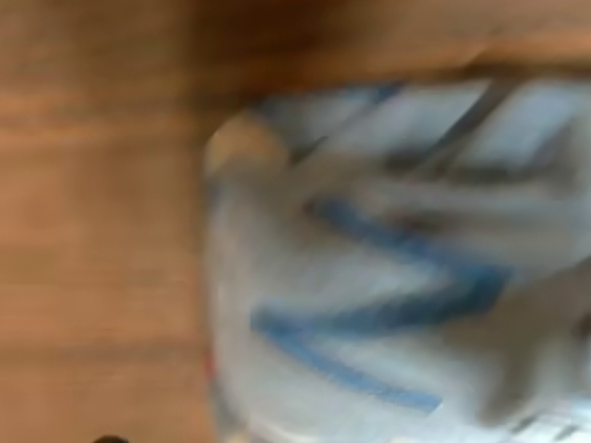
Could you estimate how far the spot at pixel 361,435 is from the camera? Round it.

~6 inches

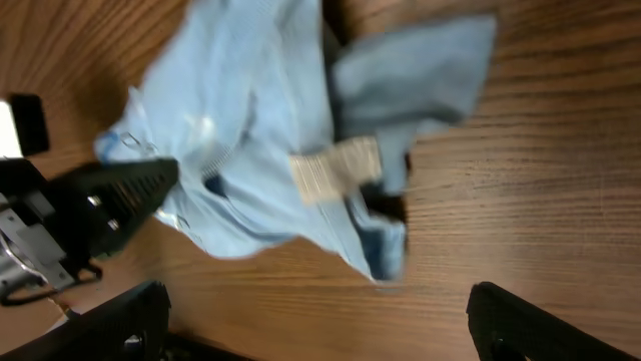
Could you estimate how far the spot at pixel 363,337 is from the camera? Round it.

~12 inches

